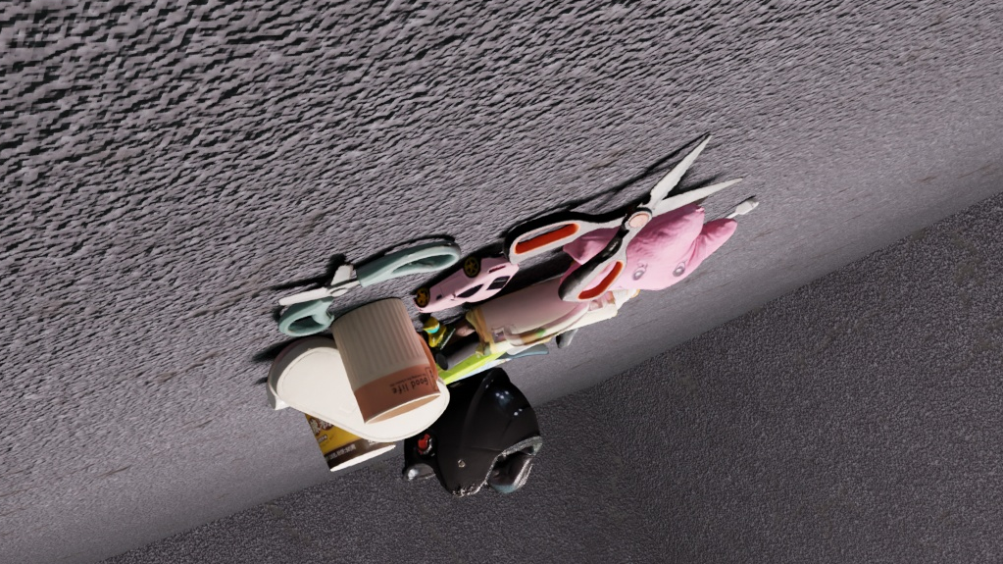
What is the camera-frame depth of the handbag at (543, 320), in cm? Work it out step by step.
Opposite edges: (480, 342), (613, 295)
Physical span parallel to the image plane ≈ 16.1 cm
Span in the image = √((613 − 480)² + (342 − 295)²) = 141 px
Focal length ≈ 900 px
Distance = focal length × physical span ÷ span in the image = 900 × 16.1 ÷ 141 = 102.8 cm
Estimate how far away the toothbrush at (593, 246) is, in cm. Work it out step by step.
Opposite edges: (563, 250), (704, 216)
Physical span parallel to the image plane ≈ 16.1 cm
Span in the image = √((704 − 563)² + (250 − 216)²) = 145 px
Distance = focal length × physical span ÷ span in the image = 900 × 16.1 ÷ 145 = 99.9 cm
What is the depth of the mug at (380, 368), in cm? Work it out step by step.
Opposite edges: (366, 304), (406, 412)
Physical span parallel to the image plane ≈ 11.7 cm
Span in the image = √((406 − 366)² + (412 − 304)²) = 115 px
Distance = focal length × physical span ÷ span in the image = 900 × 11.7 ÷ 115 = 91.6 cm
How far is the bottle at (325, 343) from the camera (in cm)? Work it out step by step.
Opposite edges: (267, 384), (433, 366)
Physical span parallel to the image plane ≈ 19.9 cm
Span in the image = √((433 − 267)² + (384 − 366)²) = 167 px
Distance = focal length × physical span ÷ span in the image = 900 × 19.9 ÷ 167 = 107.2 cm
